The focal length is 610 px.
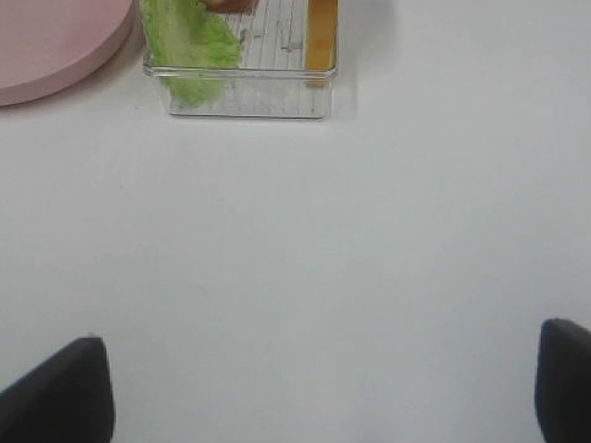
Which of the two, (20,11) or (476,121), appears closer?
(476,121)

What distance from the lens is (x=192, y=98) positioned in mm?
440

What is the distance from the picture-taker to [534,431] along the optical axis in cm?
32.0

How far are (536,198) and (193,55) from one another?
0.27 m

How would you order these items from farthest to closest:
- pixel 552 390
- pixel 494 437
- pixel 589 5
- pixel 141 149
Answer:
1. pixel 589 5
2. pixel 141 149
3. pixel 494 437
4. pixel 552 390

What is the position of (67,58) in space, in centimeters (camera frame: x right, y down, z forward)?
(-17.5, -12.6, 48.0)

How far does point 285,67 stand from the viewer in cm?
48.0

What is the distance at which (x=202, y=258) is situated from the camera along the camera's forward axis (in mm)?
385

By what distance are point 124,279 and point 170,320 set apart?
0.04 meters

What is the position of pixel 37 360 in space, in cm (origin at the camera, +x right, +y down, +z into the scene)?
(-14.4, 7.8, 35.2)

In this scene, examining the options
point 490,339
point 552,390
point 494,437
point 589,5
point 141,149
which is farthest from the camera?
point 589,5

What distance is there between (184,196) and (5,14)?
9.61 inches

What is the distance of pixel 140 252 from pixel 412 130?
0.682 feet

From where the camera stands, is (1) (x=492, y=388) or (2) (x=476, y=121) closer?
(1) (x=492, y=388)

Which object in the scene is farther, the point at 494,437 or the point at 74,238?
the point at 74,238

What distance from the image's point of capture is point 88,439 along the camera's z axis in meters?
0.11

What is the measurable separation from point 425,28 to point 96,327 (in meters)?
0.34

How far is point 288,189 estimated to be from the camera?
41.3 centimetres

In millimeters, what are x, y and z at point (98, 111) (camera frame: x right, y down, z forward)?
(-145, -81, 457)

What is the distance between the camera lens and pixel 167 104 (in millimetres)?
447

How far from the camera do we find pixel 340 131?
17.36 inches

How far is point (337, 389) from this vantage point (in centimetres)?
33.6

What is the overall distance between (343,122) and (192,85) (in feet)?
0.36
